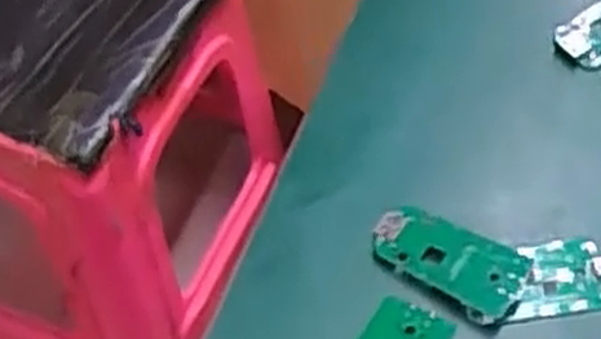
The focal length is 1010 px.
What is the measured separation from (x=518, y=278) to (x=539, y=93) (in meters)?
0.118

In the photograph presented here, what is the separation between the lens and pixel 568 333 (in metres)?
0.405

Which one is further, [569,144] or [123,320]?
[123,320]

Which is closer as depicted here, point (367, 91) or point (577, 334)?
point (577, 334)

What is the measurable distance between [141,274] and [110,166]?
16.0 cm

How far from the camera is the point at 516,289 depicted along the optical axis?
16.16 inches

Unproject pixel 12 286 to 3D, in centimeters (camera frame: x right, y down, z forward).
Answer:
(-37.0, 15.0, 128.3)

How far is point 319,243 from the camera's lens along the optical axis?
43.2 cm

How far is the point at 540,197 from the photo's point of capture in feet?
1.510

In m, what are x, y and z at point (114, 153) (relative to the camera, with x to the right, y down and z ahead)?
(-0.155, -0.013, 0.832)

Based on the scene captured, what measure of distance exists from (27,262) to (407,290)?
924 millimetres

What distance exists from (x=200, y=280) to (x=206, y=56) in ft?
0.959

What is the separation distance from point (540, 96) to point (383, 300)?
0.145m

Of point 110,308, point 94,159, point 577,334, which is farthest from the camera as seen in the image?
point 110,308

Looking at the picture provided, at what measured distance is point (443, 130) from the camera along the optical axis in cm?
47.9

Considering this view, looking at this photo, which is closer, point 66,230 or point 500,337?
point 500,337

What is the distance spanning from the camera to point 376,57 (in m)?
0.478

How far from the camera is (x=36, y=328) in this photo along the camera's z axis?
1.035 m

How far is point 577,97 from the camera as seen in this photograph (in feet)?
1.598

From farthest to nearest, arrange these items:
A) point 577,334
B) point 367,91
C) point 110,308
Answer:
point 110,308 → point 367,91 → point 577,334

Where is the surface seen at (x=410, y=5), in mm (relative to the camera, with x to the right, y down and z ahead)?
(54, -81, 500)

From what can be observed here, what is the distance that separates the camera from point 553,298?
0.413m
